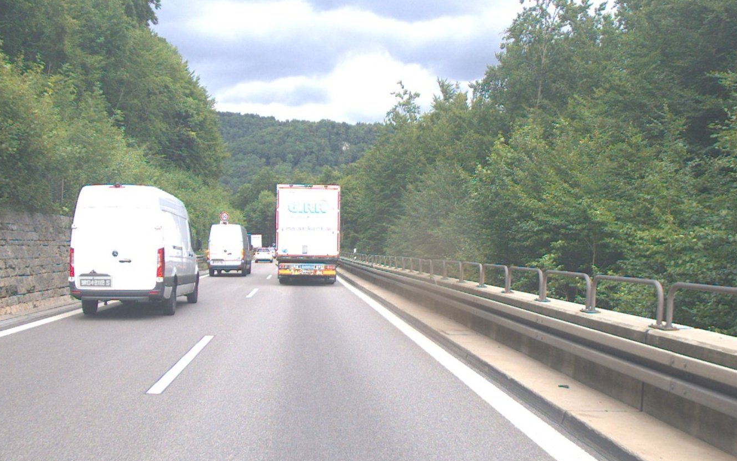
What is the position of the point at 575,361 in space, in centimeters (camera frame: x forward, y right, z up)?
(1021, 234, -142)

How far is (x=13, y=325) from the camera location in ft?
55.4

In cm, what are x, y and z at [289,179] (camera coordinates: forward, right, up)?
(3529, -312, 191)

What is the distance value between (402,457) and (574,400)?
2671 mm

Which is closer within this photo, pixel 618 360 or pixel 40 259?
pixel 618 360

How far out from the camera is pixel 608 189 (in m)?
30.2

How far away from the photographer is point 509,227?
3471cm

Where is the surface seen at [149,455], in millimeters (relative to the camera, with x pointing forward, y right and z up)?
(6459, -1593, -1564)

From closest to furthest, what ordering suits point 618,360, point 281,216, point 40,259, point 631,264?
point 618,360, point 40,259, point 631,264, point 281,216

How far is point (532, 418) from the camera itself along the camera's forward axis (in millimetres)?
8319

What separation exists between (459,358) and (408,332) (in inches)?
157

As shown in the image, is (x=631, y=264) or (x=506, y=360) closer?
(x=506, y=360)

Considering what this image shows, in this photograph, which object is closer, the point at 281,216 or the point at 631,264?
the point at 631,264

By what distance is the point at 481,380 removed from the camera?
10.6 metres

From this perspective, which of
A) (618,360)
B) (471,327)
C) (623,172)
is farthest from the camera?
(623,172)

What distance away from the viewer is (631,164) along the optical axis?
26005 mm

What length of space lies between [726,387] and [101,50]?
241 feet

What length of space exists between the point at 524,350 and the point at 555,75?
4576cm

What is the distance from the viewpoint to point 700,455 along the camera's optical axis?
6.31 m

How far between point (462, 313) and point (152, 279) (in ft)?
19.5

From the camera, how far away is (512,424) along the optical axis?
8.00 metres

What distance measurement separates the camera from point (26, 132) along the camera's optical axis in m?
20.2

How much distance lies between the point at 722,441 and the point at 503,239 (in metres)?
27.9
